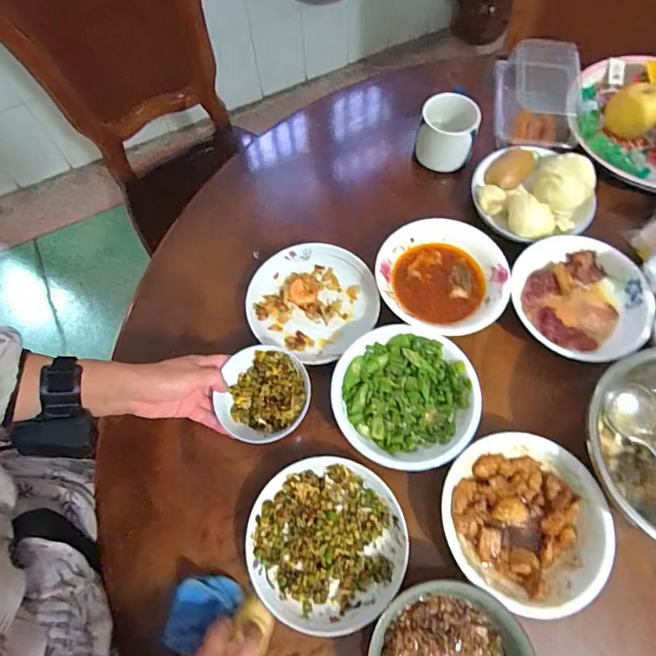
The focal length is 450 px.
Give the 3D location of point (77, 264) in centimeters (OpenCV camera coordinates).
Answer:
(-89.0, -22.5, 159.1)

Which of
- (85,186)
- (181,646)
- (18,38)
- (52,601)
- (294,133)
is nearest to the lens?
(52,601)

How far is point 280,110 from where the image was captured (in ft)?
6.10

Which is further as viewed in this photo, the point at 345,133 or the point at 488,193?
the point at 345,133

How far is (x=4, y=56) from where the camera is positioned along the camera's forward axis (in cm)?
129.0

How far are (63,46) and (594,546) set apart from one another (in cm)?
122.7

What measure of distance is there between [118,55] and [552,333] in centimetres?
103.5

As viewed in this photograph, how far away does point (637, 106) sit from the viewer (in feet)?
2.29

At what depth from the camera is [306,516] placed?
0.52m

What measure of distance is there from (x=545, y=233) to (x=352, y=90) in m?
1.53

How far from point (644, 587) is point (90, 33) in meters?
1.32

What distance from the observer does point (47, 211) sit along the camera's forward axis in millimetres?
1639

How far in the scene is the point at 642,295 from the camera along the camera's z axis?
1.958 feet

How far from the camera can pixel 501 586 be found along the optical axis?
0.48 metres

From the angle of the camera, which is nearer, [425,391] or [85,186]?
[425,391]

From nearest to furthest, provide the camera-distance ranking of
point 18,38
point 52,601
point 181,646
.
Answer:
point 52,601, point 181,646, point 18,38

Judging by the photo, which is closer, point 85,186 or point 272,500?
point 272,500

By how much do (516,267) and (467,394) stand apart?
0.22 meters

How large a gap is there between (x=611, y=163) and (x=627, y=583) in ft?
1.95

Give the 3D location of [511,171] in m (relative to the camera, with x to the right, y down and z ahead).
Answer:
(0.279, -0.238, 0.681)

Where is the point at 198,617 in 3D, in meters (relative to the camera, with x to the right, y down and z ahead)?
(-0.140, 0.313, 0.483)

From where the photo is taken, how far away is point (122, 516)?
56.9 cm

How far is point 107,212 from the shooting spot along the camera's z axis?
1603 mm
